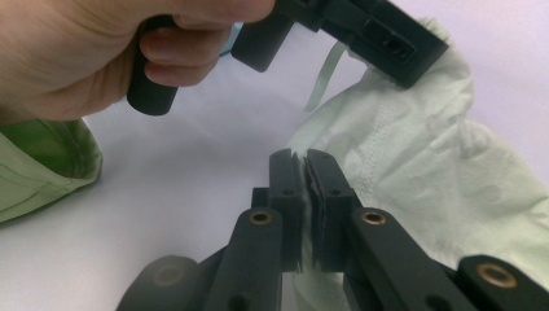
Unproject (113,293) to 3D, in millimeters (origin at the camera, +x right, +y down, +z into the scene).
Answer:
(-81, 70, 141)

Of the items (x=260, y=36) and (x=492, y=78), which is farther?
(x=492, y=78)

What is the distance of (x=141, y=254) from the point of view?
152 millimetres

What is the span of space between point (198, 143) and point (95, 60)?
0.098 metres

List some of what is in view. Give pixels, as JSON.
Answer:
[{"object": "thin cloth", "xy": [420, 161]}]

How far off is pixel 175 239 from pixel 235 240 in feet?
0.358

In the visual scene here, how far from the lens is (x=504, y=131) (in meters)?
0.172

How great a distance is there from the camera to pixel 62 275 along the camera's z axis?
0.494ft

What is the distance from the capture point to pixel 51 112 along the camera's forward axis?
12.4 centimetres

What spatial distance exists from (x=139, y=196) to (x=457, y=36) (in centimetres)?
28.2

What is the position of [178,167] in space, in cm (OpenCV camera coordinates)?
(-6.4, 0.9, 18.7)

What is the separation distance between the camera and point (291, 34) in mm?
275

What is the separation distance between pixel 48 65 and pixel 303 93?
6.21 inches

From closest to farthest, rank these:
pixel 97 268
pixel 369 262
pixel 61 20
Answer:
pixel 369 262, pixel 61 20, pixel 97 268

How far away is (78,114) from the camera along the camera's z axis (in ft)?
0.426

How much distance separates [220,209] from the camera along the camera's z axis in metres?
0.163

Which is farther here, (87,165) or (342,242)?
(87,165)

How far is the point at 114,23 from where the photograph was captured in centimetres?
9.2
